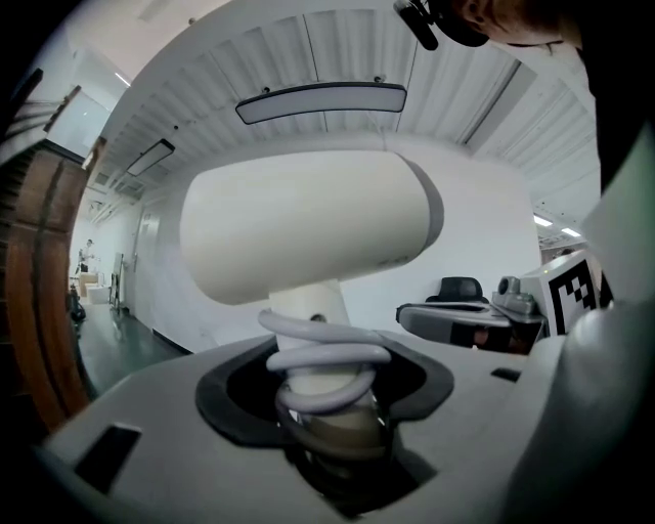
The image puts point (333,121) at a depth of 1282 mm.
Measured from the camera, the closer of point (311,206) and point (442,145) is point (311,206).
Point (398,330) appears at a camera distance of 1093 mm.
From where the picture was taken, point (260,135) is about 1447 mm away.
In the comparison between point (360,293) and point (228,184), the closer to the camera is point (228,184).
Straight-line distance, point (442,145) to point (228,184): 2149 mm.
